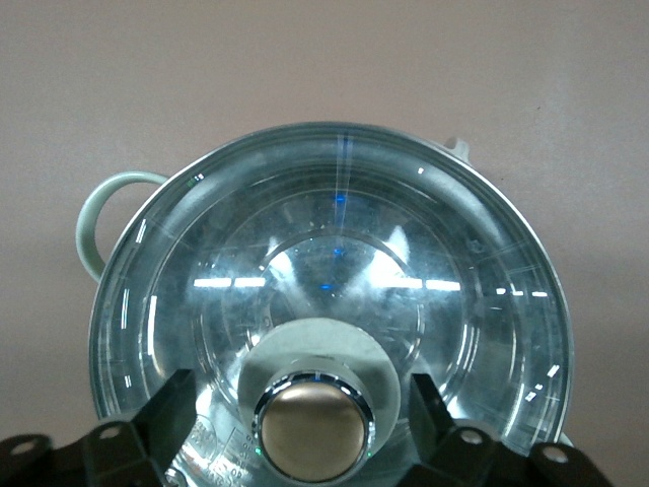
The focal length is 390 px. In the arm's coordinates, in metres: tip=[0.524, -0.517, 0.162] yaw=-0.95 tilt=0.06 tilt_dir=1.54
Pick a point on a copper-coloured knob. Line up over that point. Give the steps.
Copper-coloured knob: pixel (311, 431)
Spot straight below the gripper: (303, 396)
Error right in the image ≈ 0.005 m
Error up in the image ≈ 0.000 m
Image right, in the arm's axes = (cos(yaw), sin(yaw)) = (cos(-0.95), sin(-0.95)) = (0.582, -0.813)
Image up, in the arm's axes = (-sin(yaw), cos(yaw)) = (0.813, 0.582)
Move = error right × image right + error up × image up = 0.005 × (0.582, -0.813) + 0.000 × (0.813, 0.582) = (0.003, -0.004) m
Goal = tip + move = (0.524, -0.517) + (0.003, -0.004) = (0.527, -0.521) m
Distance to move = √(0.003² + (-0.004)²) = 0.005 m
Lined up to begin with (within 0.02 m)? 0.005 < 0.02, so yes
